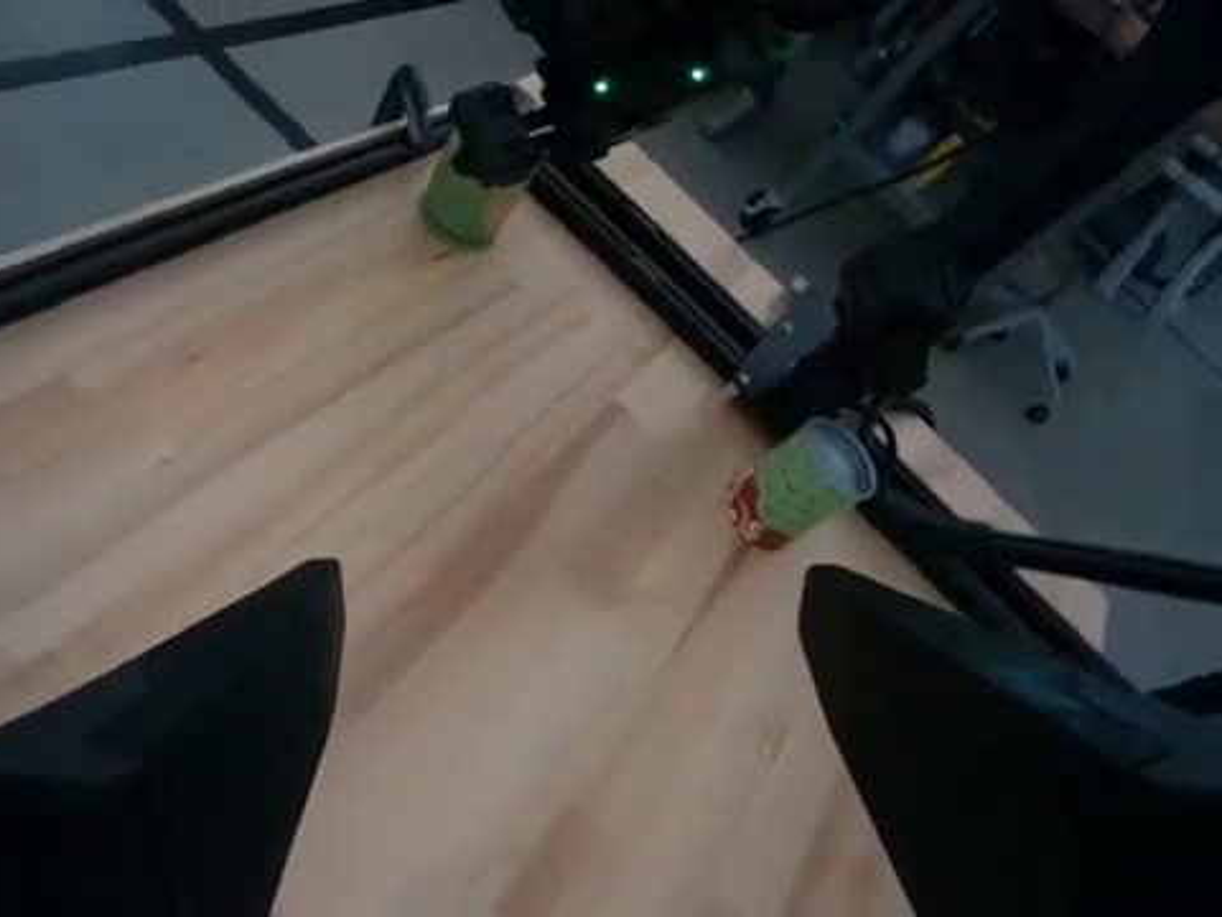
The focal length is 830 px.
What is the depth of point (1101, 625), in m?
0.760
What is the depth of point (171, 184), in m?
1.679
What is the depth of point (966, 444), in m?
2.576
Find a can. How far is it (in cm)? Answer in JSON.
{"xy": [810, 475], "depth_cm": 54.7}
